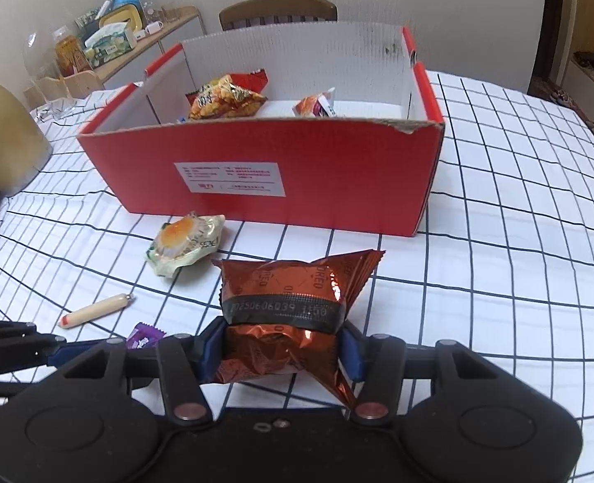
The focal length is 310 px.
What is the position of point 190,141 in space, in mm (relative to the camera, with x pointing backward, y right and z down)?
(-184, -68, -65)

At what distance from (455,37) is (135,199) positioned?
3.678 feet

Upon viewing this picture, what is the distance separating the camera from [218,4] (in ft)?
2.795

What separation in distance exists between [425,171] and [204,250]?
161 mm

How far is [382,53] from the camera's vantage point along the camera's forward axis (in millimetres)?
289

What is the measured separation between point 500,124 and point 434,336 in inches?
11.75

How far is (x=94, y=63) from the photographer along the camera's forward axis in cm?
64.1

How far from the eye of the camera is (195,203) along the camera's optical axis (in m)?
0.248

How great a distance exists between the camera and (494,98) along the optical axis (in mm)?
348

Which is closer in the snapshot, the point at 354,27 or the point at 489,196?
the point at 489,196

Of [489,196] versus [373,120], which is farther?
[489,196]

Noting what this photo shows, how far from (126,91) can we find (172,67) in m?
0.090

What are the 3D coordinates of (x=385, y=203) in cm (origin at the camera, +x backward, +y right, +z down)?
(-20.4, 6.0, -2.6)

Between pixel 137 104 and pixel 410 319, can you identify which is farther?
pixel 137 104

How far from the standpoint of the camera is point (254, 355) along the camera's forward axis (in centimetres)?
11.8

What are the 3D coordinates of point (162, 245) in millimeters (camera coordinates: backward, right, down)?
(-215, -101, 3)

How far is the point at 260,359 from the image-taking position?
0.118 meters

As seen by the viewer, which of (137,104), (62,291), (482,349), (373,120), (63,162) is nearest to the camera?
(373,120)

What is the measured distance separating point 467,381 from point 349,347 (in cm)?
4.9

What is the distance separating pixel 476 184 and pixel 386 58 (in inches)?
6.71

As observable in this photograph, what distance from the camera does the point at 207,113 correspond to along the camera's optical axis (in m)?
0.288

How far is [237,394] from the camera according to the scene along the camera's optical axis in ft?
0.581

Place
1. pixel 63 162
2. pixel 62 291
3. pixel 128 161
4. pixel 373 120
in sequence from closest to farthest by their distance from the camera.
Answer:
1. pixel 373 120
2. pixel 128 161
3. pixel 62 291
4. pixel 63 162
